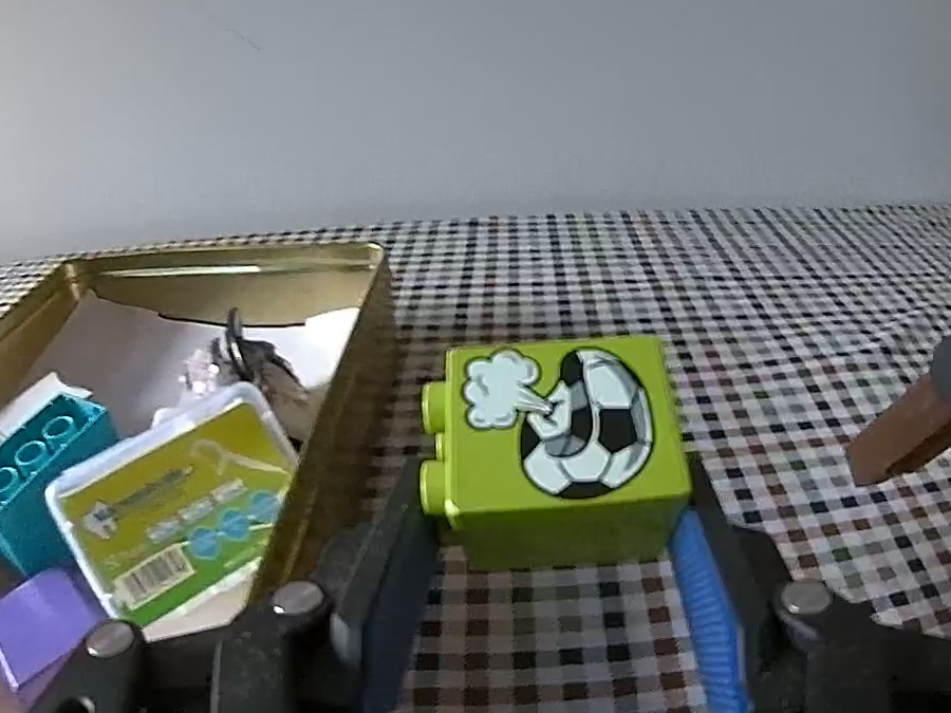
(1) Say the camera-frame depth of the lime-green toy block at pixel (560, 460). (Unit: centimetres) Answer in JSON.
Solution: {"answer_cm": 9.8}
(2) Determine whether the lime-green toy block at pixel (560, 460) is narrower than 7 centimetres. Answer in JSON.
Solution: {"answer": true}
